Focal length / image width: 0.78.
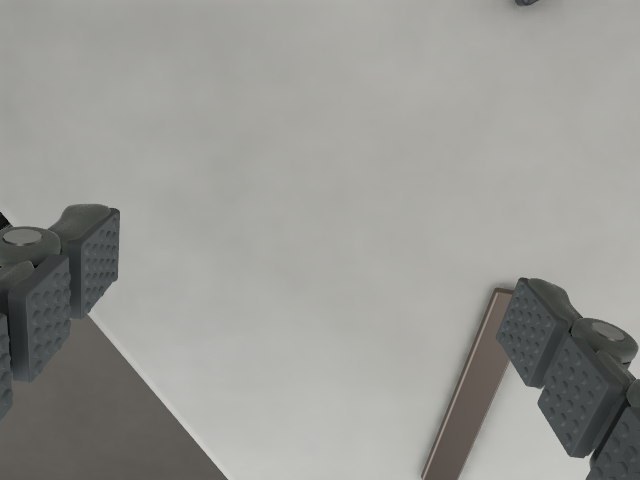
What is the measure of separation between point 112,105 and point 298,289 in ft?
0.639

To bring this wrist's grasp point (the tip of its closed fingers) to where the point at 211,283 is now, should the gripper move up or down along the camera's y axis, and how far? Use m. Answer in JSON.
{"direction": "down", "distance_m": 0.025}

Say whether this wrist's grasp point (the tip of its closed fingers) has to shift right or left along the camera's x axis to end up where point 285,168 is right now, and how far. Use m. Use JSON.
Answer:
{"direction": "left", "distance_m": 0.025}

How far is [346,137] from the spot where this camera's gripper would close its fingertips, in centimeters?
22.9

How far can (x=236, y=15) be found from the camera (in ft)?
1.075

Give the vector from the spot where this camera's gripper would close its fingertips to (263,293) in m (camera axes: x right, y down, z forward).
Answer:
(-0.046, 0.033, 0.263)

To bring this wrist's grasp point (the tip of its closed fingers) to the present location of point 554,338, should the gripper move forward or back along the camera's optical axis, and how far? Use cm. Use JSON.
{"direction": "back", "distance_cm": 1.9}

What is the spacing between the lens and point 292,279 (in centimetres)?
40.8

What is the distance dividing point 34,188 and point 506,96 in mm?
349

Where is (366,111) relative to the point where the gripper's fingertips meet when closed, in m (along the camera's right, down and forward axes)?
(0.033, -0.101, 0.205)

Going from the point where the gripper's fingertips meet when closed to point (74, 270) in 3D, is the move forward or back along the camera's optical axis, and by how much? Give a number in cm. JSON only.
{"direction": "back", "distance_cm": 2.9}

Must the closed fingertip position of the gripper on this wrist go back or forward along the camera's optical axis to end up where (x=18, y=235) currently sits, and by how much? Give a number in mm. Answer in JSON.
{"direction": "back", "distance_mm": 37}

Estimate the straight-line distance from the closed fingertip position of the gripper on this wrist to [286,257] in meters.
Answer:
0.252

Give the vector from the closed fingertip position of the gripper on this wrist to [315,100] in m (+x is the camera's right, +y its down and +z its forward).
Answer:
(-0.003, -0.108, 0.201)

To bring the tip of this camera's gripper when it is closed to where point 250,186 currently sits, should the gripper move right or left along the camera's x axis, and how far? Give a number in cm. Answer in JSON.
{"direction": "left", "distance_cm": 5.2}

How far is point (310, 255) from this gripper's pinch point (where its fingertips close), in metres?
0.250

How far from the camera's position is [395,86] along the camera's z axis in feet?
1.140

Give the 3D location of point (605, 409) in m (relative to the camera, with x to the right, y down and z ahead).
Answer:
(0.062, 0.037, 0.109)

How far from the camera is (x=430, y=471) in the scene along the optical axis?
48.7cm

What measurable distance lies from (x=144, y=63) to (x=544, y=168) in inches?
11.60
